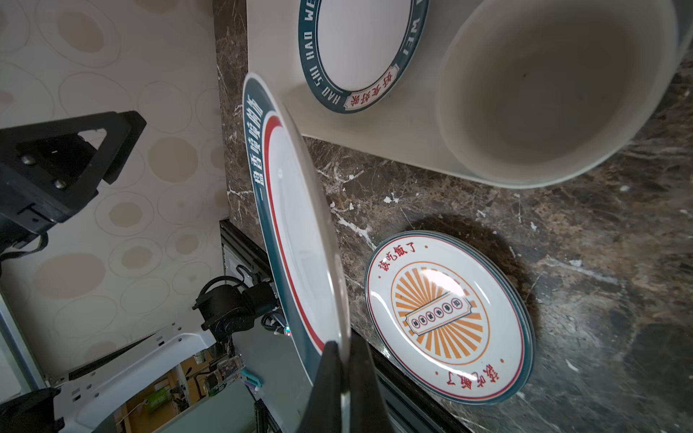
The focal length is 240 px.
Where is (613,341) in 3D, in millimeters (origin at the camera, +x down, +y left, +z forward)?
(90, -203, 184)

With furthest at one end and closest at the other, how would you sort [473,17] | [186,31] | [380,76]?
[186,31] > [380,76] > [473,17]

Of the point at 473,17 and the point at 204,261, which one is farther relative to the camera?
the point at 204,261

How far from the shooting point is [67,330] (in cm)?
55.1

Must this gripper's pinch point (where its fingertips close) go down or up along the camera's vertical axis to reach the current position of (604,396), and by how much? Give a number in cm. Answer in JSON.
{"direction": "down", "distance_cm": 8.6}

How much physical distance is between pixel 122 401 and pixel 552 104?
24.70 inches

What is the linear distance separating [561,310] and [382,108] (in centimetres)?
24.5

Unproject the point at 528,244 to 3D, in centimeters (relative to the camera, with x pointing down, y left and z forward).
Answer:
(2.4, -15.8, 21.0)

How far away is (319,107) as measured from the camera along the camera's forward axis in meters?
0.34

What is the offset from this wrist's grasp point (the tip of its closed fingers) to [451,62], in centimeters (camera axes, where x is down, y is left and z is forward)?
(-12.6, -5.6, 3.3)

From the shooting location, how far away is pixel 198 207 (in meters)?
0.68

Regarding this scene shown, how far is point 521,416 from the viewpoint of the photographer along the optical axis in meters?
0.24

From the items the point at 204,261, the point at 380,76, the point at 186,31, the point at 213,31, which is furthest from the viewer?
the point at 204,261

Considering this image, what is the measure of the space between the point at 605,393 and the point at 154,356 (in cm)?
55.8

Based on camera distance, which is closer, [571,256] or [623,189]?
[623,189]

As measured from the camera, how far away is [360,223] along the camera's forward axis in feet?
1.12

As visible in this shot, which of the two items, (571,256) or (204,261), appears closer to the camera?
(571,256)

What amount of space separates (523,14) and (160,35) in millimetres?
677

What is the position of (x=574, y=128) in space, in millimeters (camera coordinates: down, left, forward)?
(-57, -162, 172)

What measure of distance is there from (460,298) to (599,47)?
208mm

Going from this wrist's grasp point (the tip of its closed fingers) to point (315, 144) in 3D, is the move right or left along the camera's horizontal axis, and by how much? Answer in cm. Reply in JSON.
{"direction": "left", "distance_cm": 4.6}

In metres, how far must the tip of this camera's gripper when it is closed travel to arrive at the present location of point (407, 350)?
0.25

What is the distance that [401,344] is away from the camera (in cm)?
31.2

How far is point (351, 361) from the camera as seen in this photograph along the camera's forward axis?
0.08m

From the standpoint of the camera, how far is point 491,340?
0.748 feet

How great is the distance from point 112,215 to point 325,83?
0.58m

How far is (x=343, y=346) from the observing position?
0.269 feet
